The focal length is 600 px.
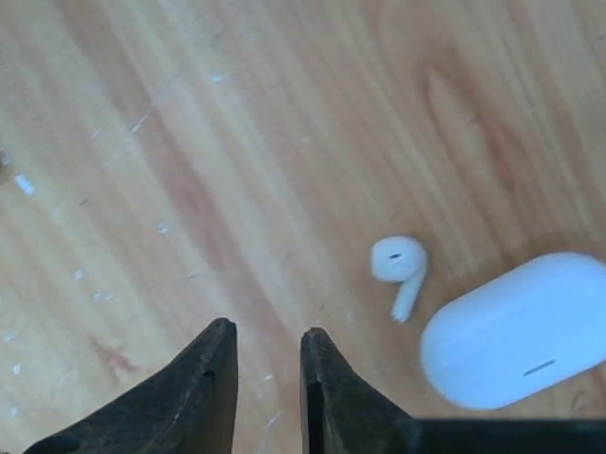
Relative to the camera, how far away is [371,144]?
19.8 centimetres

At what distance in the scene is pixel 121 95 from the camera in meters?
0.206

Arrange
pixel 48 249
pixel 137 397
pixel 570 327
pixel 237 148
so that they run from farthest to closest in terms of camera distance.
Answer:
pixel 48 249 > pixel 237 148 > pixel 570 327 > pixel 137 397

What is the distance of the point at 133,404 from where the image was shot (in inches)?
3.60

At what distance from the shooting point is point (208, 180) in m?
0.209

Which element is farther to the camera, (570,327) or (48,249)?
(48,249)

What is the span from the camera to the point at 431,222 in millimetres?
203

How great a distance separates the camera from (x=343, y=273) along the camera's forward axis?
21.2 centimetres

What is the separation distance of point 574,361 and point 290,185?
0.107 metres

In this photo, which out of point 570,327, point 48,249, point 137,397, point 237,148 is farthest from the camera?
point 48,249

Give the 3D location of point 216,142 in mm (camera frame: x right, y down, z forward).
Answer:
(-30, -28, 206)

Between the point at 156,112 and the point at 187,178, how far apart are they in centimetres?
2.5

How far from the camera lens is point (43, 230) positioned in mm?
223

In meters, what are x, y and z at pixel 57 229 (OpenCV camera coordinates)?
(-0.092, 0.001, 0.222)

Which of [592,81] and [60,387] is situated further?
[60,387]

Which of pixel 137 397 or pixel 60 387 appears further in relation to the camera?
pixel 60 387

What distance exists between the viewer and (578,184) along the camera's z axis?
7.60 inches

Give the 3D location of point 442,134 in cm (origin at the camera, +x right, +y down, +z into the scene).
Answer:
(4.5, -2.9, 19.5)

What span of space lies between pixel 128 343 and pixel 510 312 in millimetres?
142

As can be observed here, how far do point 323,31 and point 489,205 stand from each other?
78 mm

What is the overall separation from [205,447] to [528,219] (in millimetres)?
137

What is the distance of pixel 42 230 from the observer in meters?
0.223

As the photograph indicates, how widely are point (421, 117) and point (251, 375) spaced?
0.373 ft
